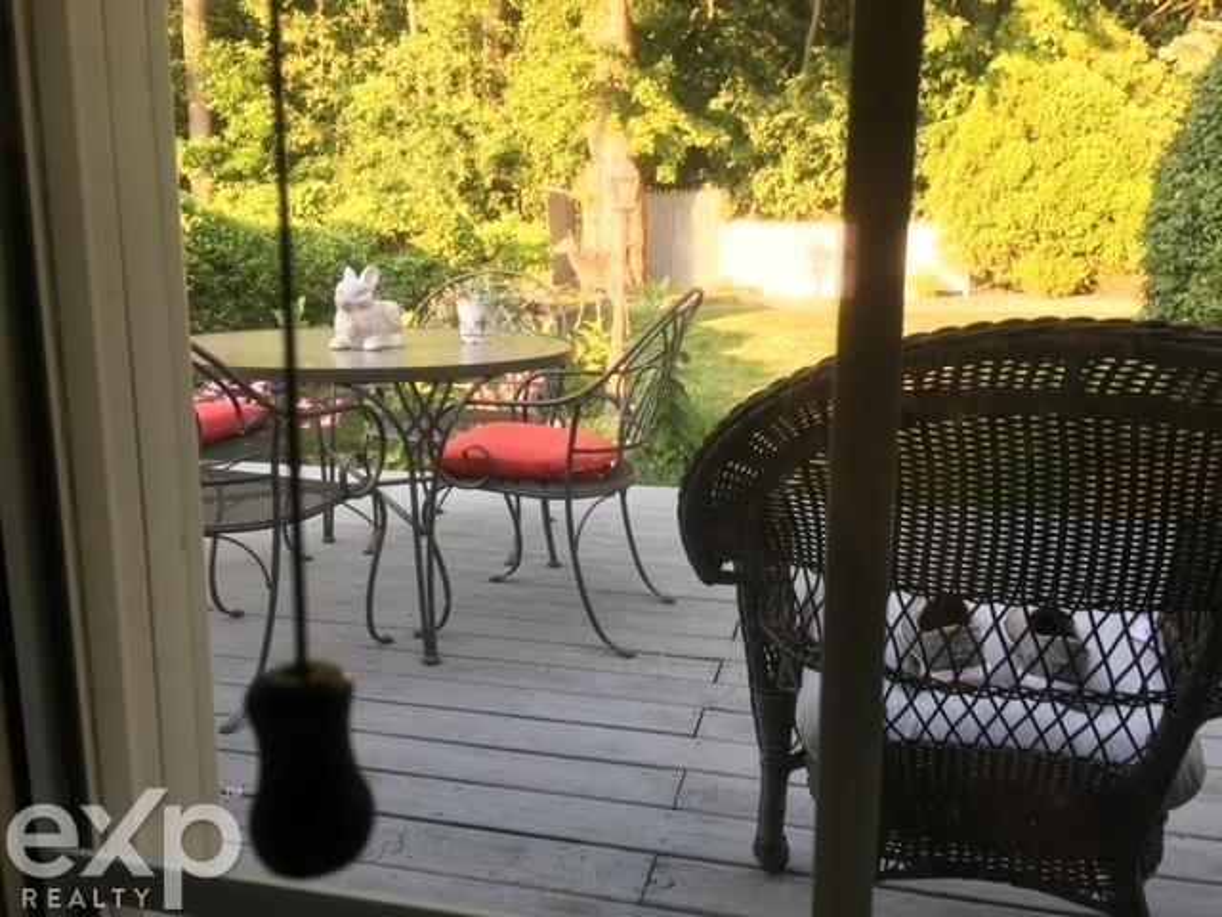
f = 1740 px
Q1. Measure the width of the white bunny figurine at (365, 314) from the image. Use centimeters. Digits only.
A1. 22.3

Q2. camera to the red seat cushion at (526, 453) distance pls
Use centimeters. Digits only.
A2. 452.1

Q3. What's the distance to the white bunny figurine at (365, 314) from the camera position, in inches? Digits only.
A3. 180.5

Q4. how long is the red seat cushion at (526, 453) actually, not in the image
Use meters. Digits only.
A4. 0.447

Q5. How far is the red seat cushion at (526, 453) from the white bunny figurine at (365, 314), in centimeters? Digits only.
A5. 56.6

